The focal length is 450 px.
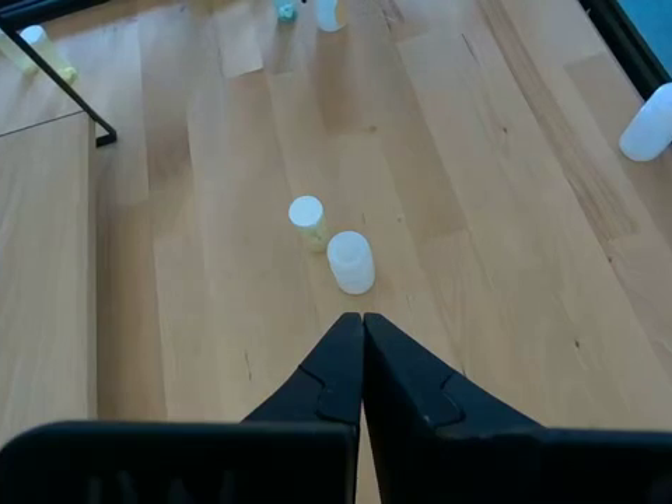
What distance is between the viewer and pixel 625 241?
0.372m

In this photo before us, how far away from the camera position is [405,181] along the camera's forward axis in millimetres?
418

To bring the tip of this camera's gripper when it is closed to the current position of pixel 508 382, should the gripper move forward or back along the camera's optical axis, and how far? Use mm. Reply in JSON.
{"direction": "forward", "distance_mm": 234}

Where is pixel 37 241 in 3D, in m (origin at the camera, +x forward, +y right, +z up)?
(0.394, -0.268, 0.009)

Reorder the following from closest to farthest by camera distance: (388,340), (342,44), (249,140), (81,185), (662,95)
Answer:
1. (388,340)
2. (662,95)
3. (81,185)
4. (249,140)
5. (342,44)

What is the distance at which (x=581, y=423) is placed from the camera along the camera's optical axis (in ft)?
1.074

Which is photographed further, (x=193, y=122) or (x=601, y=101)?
(x=193, y=122)

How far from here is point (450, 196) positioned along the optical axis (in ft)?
1.335

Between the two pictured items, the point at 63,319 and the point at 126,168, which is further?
the point at 126,168

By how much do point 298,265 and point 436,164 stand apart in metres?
0.156

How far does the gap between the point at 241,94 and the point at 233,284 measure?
0.214 m

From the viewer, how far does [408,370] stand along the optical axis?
0.240ft

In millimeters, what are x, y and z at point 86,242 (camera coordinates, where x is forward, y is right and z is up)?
(386, -219, 8)

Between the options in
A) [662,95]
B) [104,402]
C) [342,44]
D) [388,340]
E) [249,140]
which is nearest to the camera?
[388,340]

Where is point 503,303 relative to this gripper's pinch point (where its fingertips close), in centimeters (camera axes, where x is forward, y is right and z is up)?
(25.7, 12.7, -2.1)

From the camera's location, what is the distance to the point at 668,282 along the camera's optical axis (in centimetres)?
35.6

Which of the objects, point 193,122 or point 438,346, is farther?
point 193,122

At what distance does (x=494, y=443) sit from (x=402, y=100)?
0.448 metres

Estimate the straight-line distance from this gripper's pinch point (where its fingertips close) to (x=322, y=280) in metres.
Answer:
0.284

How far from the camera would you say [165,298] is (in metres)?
0.406

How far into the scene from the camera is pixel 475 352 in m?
0.355

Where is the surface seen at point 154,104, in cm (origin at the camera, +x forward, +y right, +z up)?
(49.5, -20.2, 16.4)

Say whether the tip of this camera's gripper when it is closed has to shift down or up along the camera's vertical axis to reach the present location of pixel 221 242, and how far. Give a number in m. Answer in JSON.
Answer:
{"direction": "up", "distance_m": 0.028}

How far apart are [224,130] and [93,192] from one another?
0.467 feet

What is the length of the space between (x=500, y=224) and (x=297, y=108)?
0.231 meters

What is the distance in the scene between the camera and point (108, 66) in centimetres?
52.8

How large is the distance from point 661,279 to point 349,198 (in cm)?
25.9
